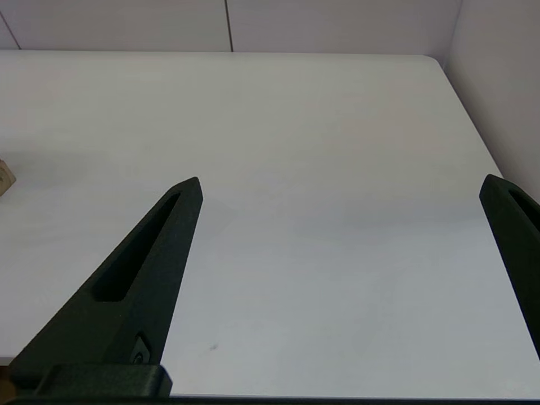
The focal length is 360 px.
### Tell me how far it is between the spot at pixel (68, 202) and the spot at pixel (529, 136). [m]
Approximately 0.513 m

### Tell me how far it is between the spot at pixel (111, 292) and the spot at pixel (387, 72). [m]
Approximately 0.632 m

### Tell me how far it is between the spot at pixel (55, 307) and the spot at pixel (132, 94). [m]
Approximately 0.378 m

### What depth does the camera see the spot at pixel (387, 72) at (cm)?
Approximately 61.5 cm

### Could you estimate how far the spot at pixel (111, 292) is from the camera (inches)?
Approximately 3.4 in

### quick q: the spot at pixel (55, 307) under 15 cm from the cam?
No

